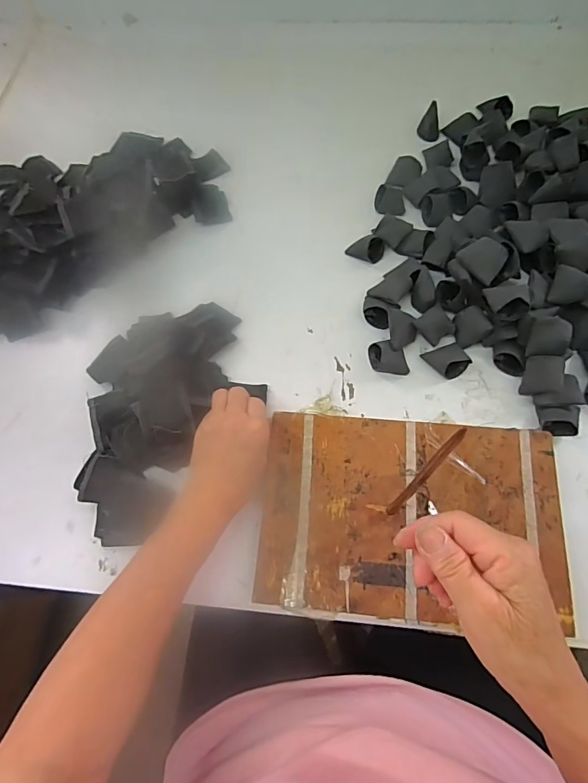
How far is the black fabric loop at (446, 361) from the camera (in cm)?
45.9
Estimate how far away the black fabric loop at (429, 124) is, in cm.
59.0
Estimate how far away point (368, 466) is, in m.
0.400
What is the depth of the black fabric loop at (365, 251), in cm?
51.9
